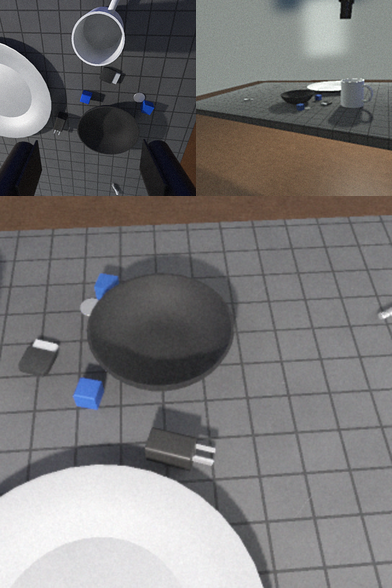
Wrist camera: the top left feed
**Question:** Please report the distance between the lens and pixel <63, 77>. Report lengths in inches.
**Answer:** approximately 16.0 inches

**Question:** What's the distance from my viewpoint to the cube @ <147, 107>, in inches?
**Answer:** approximately 15.7 inches

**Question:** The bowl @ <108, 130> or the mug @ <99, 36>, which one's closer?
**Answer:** the mug

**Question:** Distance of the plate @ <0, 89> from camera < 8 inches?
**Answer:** no

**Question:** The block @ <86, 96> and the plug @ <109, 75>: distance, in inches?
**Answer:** approximately 2.7 inches

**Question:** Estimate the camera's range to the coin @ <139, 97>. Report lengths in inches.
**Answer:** approximately 16.1 inches

